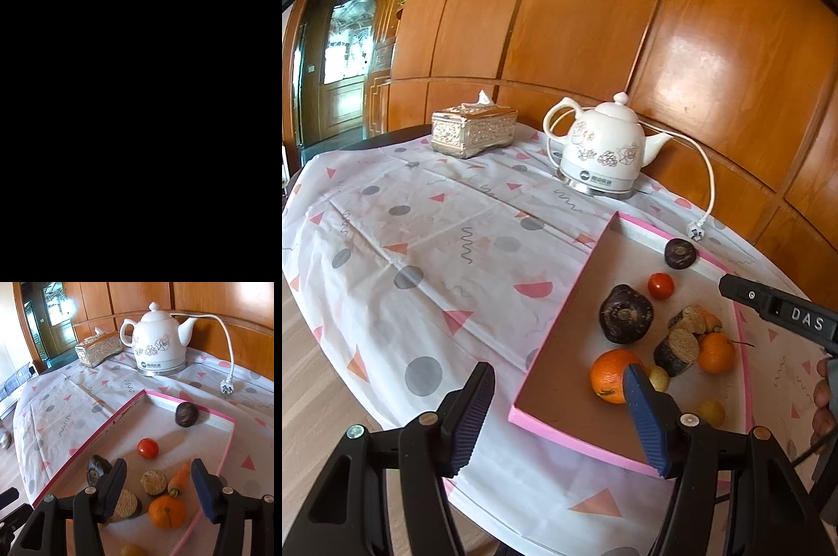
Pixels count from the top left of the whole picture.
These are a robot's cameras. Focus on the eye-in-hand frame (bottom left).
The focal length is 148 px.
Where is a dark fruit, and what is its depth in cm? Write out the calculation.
Pixel: (186, 414)
Edge pixels: (183, 427), (189, 402)
Span in pixels = sqrt((189 - 183)^2 + (427 - 402)^2) = 26 px
True span ≈ 4.1 cm
Depth = focal length * true span / span in pixels = 148 * 4.1 / 26 = 23.3 cm
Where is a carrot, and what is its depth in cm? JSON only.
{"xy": [180, 478], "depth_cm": 16.4}
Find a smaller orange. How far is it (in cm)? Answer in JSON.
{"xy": [167, 511], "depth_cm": 12.9}
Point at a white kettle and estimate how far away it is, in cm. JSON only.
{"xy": [159, 343], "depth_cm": 31.6}
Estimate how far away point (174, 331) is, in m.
0.310
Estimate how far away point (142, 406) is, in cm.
29.1
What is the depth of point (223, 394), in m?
0.301
